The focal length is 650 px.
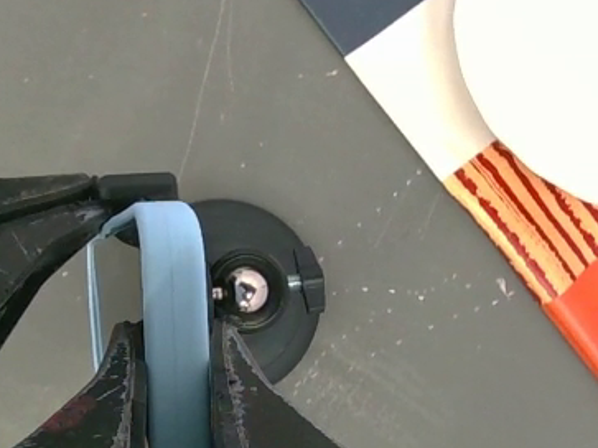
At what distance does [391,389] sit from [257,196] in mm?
136

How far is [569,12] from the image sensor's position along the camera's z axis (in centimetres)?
39.5

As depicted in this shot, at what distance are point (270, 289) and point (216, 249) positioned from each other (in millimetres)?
38

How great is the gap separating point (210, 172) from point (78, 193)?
0.684 feet

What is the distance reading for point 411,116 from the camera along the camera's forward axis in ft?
1.295

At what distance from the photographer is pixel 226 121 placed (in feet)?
1.255

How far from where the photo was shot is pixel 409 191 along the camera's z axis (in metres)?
0.394

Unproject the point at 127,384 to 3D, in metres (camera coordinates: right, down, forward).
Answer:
(-0.028, 0.026, 0.101)

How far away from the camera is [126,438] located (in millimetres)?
83

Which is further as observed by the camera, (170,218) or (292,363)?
(292,363)

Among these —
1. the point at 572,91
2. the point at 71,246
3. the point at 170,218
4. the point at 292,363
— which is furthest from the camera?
the point at 572,91

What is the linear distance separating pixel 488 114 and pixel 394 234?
0.274 feet

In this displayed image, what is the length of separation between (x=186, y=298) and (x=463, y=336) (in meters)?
0.303

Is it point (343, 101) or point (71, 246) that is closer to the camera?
point (71, 246)

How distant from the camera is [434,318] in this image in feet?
1.276

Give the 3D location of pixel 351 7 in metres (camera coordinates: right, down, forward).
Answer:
(0.030, -0.129, 0.397)

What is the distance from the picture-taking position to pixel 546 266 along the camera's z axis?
1.275ft

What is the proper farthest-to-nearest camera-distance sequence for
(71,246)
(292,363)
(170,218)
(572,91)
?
(572,91) > (292,363) > (71,246) > (170,218)

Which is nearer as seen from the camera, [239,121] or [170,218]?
[170,218]

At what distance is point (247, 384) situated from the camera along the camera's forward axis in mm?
104

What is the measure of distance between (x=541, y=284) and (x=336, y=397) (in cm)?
13.3

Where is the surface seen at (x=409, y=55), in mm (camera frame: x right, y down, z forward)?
(64, -100, 399)

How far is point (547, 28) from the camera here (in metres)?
0.392
